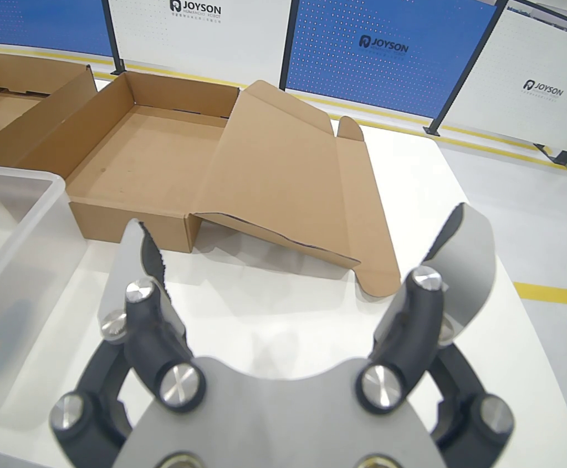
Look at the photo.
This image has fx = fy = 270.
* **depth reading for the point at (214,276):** 0.31 m
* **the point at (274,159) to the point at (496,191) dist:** 2.22 m
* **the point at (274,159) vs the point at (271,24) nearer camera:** the point at (274,159)
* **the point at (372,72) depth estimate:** 2.09 m
